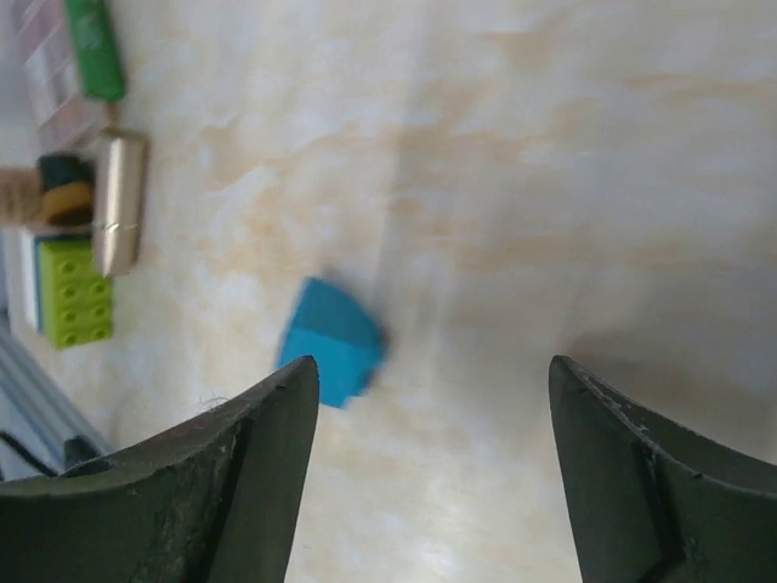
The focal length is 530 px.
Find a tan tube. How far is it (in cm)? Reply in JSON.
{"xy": [124, 145], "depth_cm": 26.1}
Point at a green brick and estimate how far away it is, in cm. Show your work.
Position in the image: (74, 288)
Endpoints: (72, 239), (78, 343)
Apparent size = √((78 - 72)² + (343 - 239)²) = 104 px
Actual size ≈ 6.4 cm
Depth = focal length × actual size / apparent size = 530 × 6.4 / 104 = 32.6 cm
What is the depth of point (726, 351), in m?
0.125
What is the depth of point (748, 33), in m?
0.112
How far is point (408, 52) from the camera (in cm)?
16.5
